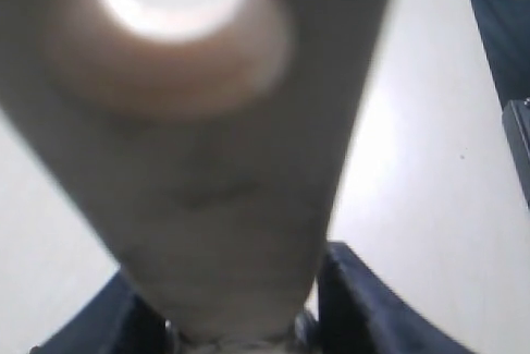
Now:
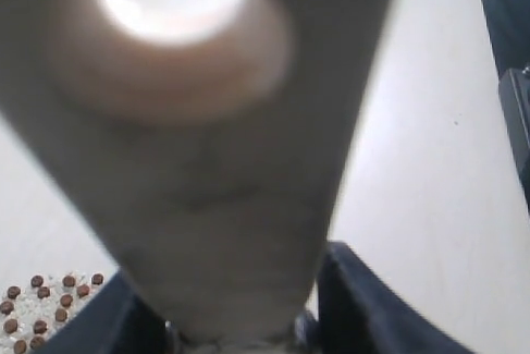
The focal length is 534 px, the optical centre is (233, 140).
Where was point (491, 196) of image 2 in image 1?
[501, 227]
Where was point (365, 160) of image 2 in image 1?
[373, 198]
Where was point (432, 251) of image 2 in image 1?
[446, 286]
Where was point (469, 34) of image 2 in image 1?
[469, 67]
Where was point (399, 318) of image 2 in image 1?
on the gripper
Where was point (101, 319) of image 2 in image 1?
on the gripper
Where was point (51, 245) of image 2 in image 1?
[73, 300]
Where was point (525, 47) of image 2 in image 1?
[529, 72]
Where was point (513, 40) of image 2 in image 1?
[517, 67]
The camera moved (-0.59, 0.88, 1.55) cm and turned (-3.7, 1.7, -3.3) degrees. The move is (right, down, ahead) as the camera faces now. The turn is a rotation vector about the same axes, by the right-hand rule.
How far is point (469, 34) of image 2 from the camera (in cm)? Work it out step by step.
Match in image 1: (469, 67)
Lens distortion: small
Corrected for the turn = (469, 67) rotated by (3.7, -1.7, 3.3) degrees = (457, 46)
Disparity in x = 457 - 469 = -12 px
Pixels from centre = 457 - 233 = 224 px
Depth = (focal length * move right - pixels from centre * move ahead) / disparity = (534 * (-0.59) - 224 * 1.55) / (-12) = (-315.06 - 347.2) / (-12) = -662.26 / (-12) = 55.2 cm
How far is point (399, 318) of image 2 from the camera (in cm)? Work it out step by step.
Match in image 1: it moves with the camera, so can't triangulate
Depth ≈ 8.4 cm
